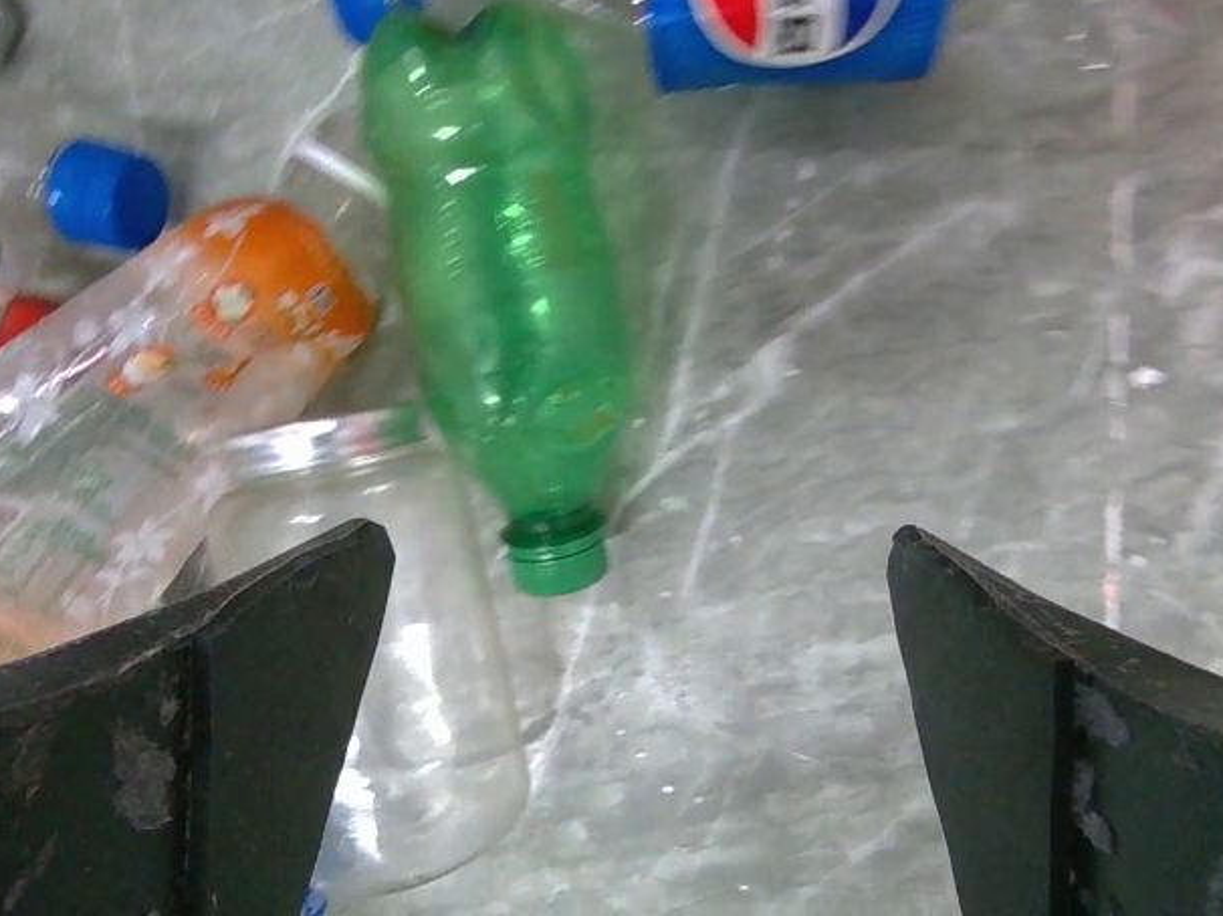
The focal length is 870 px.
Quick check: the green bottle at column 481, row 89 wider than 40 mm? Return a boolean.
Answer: true
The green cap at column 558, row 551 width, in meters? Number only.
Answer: 0.028
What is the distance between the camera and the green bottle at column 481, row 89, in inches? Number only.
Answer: 8.3
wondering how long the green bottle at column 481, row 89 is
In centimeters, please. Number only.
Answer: 15.2
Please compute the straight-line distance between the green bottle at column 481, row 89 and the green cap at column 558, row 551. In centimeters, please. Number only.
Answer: 12.4
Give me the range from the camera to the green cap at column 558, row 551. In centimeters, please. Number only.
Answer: 25.0
